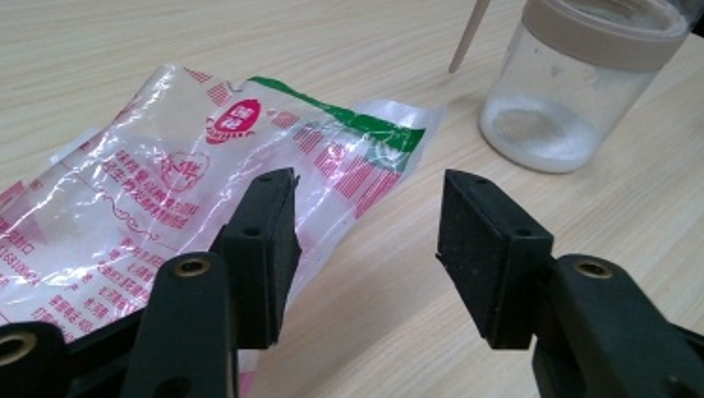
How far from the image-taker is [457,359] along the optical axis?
17.6 centimetres

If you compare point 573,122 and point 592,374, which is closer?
point 592,374

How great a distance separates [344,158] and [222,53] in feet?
0.653

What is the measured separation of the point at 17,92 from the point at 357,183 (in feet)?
0.796

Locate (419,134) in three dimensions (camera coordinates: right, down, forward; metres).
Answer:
(0.028, -0.027, 0.172)

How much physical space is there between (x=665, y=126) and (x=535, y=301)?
1.076ft

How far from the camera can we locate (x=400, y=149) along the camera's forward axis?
0.171 metres

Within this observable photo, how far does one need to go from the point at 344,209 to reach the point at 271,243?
0.082m

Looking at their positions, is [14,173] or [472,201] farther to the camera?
[14,173]

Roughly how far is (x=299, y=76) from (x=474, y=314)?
9.90 inches

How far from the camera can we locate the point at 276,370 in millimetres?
163

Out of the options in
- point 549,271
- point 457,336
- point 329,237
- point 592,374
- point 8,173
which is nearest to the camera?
point 592,374

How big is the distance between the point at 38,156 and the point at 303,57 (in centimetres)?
19.2

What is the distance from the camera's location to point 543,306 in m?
0.076

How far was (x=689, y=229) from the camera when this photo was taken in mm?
247

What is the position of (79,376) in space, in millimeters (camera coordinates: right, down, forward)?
(-43, 28, 62)

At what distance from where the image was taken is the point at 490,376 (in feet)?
0.567

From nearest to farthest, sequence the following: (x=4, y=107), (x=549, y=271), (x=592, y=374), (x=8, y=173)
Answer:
(x=592, y=374), (x=549, y=271), (x=8, y=173), (x=4, y=107)

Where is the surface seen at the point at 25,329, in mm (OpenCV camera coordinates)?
(-48, 19, 58)

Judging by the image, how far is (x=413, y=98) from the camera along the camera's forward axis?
30.3cm

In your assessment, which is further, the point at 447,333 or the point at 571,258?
the point at 447,333

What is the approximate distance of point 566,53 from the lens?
0.217m

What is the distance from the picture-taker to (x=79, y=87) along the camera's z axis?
265mm
